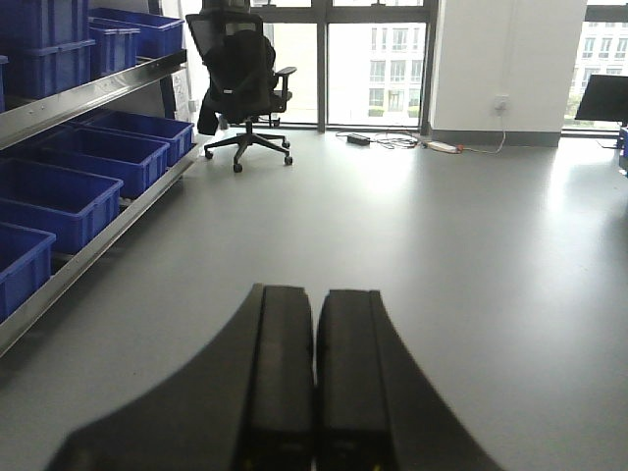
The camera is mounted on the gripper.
1. quick q: the point at (549, 79) farther from cam than the metal shelf @ (99, 93)?
a) Yes
b) No
a)
2. How far does the camera sit from the point at (576, 455)?
a) 3.9 ft
b) 6.7 ft
a)
3. Depth reading at the point at (587, 148)?
a) 11.1 ft
b) 20.7 ft
a)
4. Is the distance from the camera to the point at (254, 431) smaller than the distance from the camera to the point at (506, 141)?
a) Yes
b) No
a)
5. hey which is further back, the point at (275, 448) or the point at (599, 439)
a) the point at (275, 448)
b) the point at (599, 439)
b)
6. Estimate how far the metal shelf @ (99, 93) lies from the point at (599, 439) in the physical scene.
a) 6.3 ft
b) 10.9 ft
c) 3.6 ft
a)
